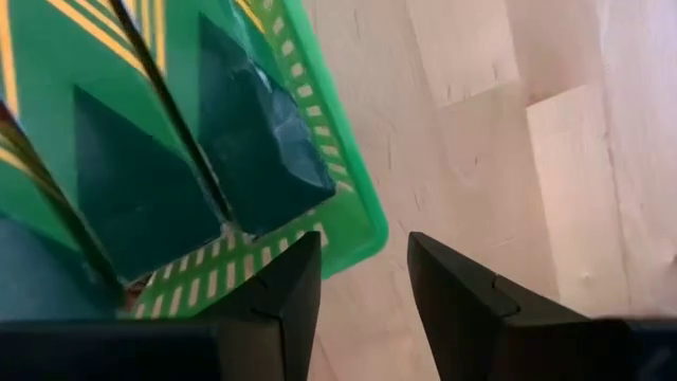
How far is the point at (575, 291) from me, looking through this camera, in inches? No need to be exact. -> 8 inches.
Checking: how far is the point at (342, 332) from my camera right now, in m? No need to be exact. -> 0.19 metres.
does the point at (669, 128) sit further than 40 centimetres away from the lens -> No.
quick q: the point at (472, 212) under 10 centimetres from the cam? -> No.
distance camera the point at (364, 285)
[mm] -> 182 millimetres.
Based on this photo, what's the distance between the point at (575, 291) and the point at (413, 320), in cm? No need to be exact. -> 11 centimetres.
